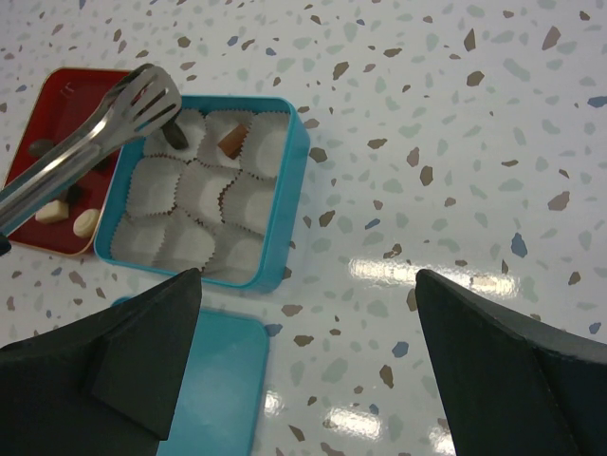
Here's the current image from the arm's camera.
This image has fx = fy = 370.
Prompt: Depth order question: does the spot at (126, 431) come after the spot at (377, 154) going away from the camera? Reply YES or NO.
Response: NO.

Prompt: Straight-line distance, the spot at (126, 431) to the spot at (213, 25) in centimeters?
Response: Approximately 50.1 cm.

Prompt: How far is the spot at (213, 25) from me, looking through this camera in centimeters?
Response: The spot at (213, 25) sits about 47.1 cm away.

